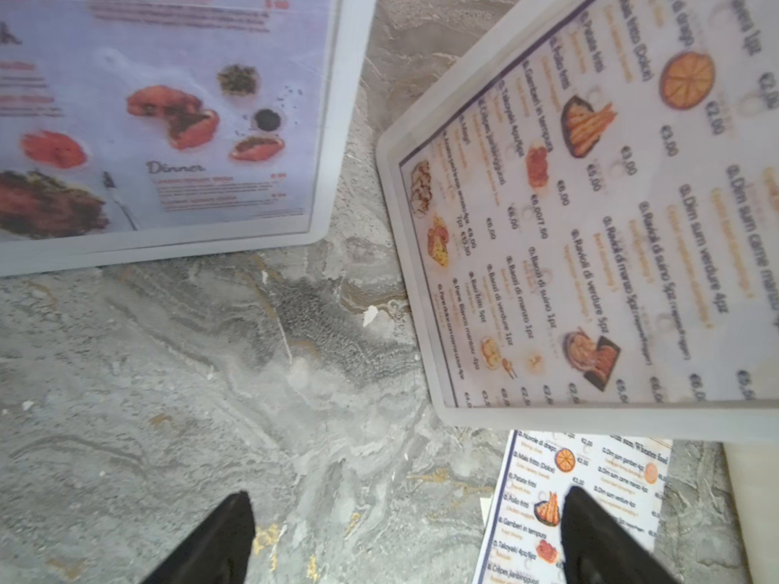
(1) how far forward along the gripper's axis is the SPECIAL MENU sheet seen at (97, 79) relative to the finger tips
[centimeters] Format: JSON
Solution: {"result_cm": 6.1}
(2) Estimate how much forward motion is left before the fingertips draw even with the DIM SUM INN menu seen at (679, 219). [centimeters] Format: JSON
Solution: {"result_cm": 5.5}
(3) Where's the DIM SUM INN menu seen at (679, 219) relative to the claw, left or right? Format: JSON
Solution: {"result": "right"}
